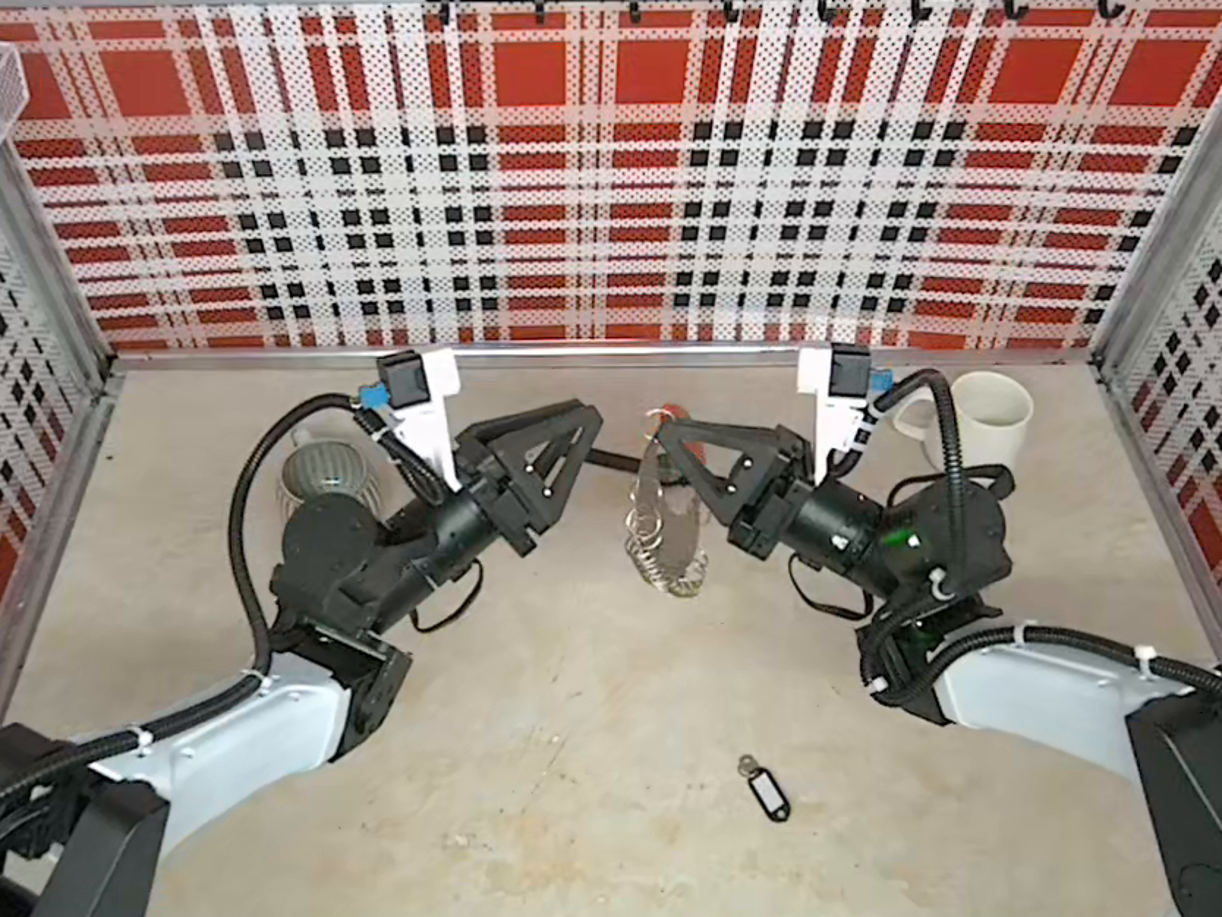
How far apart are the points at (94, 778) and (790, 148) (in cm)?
88.6
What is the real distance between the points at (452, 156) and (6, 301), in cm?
49.0
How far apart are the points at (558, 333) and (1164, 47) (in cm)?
67.7
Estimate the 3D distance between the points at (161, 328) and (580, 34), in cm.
61.1
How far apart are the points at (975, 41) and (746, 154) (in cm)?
23.4
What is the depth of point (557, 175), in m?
1.122
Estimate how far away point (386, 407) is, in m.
0.683
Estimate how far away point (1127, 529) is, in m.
1.077
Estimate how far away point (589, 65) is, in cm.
102.0
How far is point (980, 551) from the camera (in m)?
0.646
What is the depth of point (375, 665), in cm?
67.0
